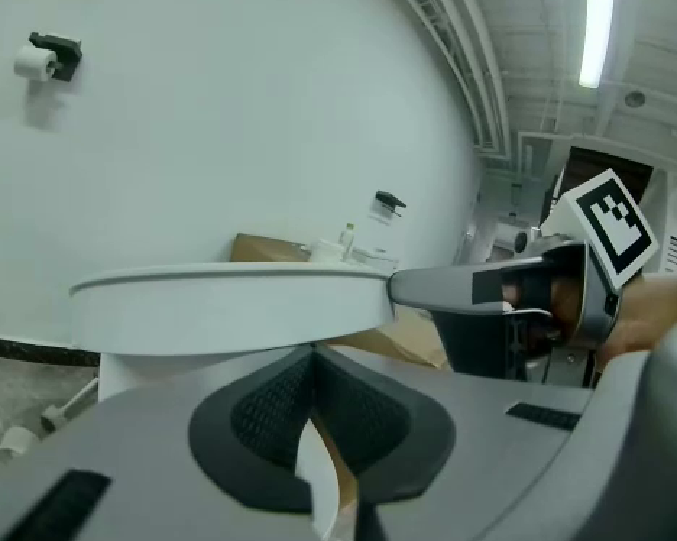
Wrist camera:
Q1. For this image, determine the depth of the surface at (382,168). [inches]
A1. 52.0 inches

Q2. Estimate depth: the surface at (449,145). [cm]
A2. 197.1 centimetres

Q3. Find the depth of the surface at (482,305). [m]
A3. 0.124 metres

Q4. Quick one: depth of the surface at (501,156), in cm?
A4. 256.6 centimetres

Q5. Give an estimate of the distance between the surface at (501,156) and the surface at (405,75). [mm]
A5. 2342 millimetres

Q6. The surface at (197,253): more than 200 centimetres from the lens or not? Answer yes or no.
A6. no

